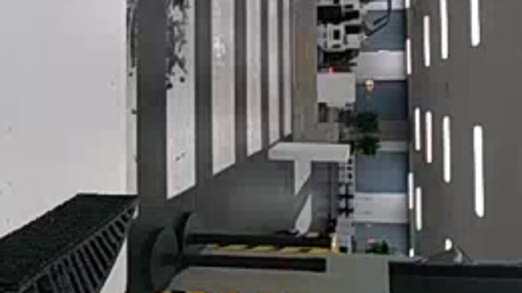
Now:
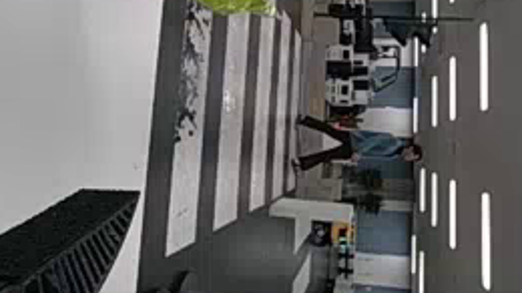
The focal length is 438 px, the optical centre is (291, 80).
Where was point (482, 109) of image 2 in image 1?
[474, 44]
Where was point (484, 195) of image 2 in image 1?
[476, 128]
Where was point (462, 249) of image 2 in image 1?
[456, 182]
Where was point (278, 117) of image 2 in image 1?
[270, 62]
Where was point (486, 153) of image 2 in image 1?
[478, 88]
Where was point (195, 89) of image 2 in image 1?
[183, 35]
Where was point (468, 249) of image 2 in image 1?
[461, 181]
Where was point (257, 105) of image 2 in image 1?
[249, 51]
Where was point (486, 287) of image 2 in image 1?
[480, 214]
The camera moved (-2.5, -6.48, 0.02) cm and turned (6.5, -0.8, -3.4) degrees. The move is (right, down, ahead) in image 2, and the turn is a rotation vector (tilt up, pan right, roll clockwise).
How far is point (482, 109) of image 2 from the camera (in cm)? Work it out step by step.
Match in image 1: (474, 44)
Lens distortion: small
Without the rotation = (474, 44) rotated by (-6.5, 0.8, 3.4) degrees = (481, 105)
Shift in y = 105 - 109 = -4 px, too small to triangulate
Depth ≈ 628.6 cm
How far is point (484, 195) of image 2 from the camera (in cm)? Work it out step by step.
Match in image 1: (476, 128)
Lens distortion: small
Without the rotation = (476, 128) rotated by (-6.5, 0.8, 3.4) degrees = (482, 191)
Shift in y = 191 - 195 = -4 px, too small to triangulate
Depth ≈ 605.4 cm
